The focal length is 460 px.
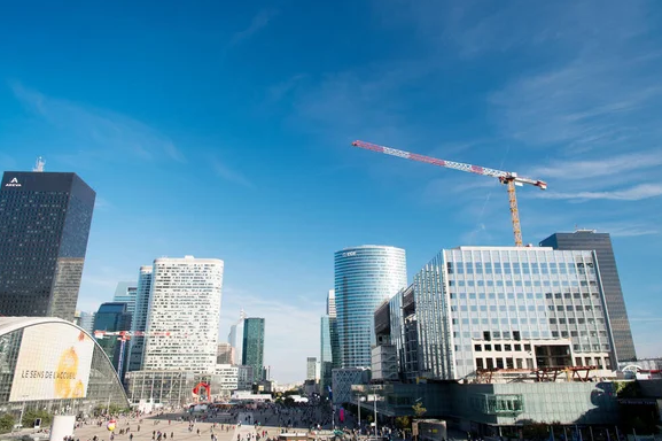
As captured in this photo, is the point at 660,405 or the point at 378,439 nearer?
the point at 660,405

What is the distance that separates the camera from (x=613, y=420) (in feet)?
230

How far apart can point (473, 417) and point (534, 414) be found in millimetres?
11244

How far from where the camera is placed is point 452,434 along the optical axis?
7998 centimetres

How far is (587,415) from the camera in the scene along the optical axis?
70.5 metres

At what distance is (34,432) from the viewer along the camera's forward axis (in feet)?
259

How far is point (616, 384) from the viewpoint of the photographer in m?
71.6

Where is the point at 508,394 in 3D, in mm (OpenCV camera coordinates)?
(27175, 26436, 70234)

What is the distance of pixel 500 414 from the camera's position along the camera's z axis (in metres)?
69.8

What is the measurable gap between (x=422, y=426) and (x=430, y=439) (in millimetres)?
3952

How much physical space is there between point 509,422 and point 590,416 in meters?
12.7

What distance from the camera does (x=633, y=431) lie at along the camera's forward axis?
5704 cm

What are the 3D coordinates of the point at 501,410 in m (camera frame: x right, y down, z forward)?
(25.94, 28.68, 69.76)

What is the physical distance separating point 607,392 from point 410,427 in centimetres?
3113

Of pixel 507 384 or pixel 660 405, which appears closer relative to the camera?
pixel 660 405

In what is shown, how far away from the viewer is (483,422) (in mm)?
73734

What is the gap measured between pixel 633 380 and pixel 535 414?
1649 cm

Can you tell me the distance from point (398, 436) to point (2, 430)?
211 ft

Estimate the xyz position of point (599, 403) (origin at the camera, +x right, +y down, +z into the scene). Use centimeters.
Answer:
(4154, 2819, 7103)

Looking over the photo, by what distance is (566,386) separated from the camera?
71.9 m
